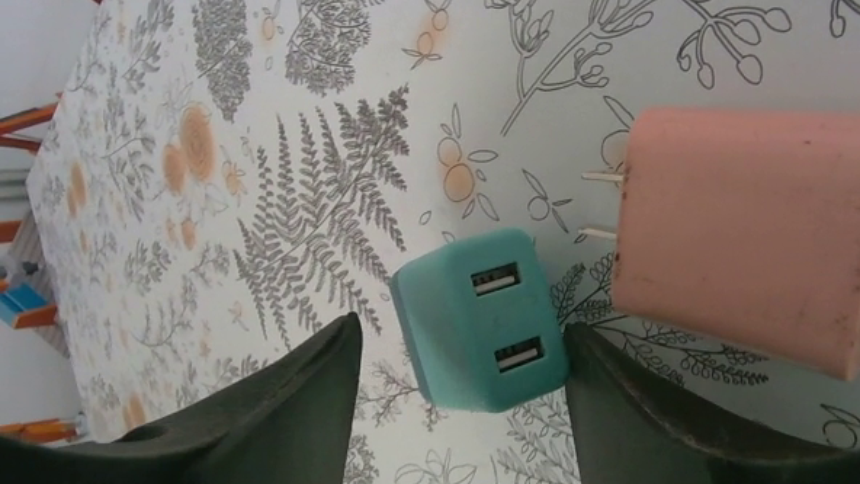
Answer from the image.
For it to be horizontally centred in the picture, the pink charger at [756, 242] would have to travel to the left.
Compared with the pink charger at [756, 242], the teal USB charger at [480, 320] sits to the left in the photo.
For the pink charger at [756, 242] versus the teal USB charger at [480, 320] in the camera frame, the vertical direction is up.
